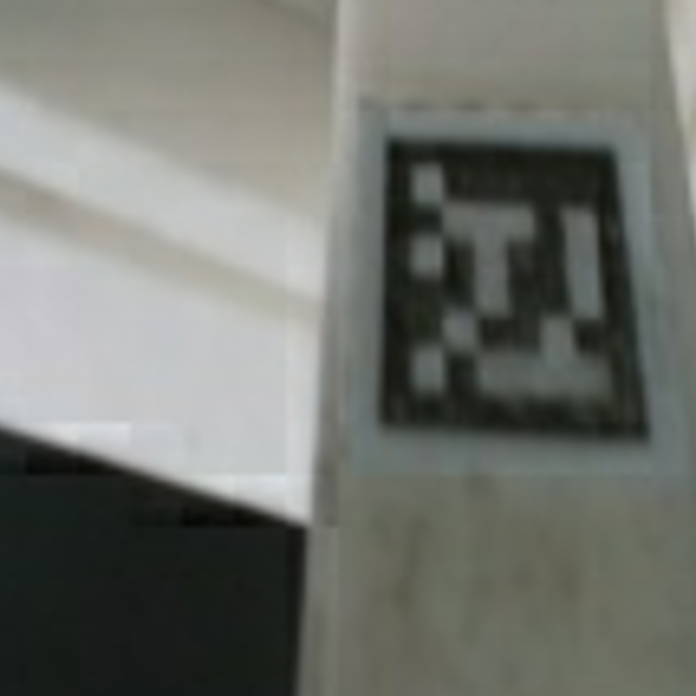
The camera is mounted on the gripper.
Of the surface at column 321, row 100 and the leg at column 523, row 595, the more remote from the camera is the surface at column 321, row 100.
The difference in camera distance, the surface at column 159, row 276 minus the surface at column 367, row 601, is 0.067 m.
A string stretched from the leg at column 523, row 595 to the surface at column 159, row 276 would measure 0.077 m.
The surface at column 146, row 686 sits 0.209 m from the camera.
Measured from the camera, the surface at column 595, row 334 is 0.080 m away.
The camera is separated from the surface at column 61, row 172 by 0.129 m.
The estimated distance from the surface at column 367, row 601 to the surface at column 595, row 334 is 0.024 m.
